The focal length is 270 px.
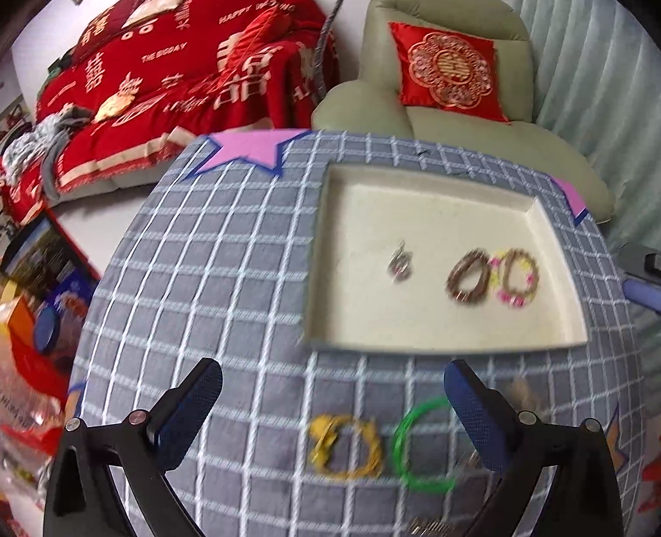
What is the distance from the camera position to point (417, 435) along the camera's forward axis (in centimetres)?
16.8

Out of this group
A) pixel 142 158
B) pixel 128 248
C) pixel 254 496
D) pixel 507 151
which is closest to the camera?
pixel 254 496

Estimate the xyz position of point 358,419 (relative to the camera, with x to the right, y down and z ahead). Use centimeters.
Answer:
(2.1, 11.3, 17.8)

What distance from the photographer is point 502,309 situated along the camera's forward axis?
0.223m

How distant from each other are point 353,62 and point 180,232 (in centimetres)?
133.9

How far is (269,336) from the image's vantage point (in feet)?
0.703

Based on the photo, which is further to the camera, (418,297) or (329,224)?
(329,224)

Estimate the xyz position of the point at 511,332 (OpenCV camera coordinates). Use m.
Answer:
(0.175, 0.059, 0.210)

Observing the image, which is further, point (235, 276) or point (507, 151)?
point (507, 151)

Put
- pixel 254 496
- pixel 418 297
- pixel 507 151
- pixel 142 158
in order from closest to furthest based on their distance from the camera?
pixel 254 496, pixel 418 297, pixel 507 151, pixel 142 158

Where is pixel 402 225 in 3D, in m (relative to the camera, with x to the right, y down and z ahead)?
(0.077, -0.047, 0.278)

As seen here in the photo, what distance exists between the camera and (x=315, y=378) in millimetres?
195

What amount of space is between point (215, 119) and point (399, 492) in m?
0.952

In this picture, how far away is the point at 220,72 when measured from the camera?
89.2 centimetres

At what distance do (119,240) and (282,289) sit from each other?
114.1cm

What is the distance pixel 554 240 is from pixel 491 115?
0.746 m

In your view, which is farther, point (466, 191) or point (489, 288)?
point (466, 191)

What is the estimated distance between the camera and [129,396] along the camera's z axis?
17.5cm

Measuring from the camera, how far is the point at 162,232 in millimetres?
281

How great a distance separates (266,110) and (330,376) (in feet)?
2.606

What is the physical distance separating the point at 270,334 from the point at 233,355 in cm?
3.6

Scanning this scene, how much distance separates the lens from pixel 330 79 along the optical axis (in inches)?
41.40

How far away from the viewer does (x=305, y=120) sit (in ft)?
2.337
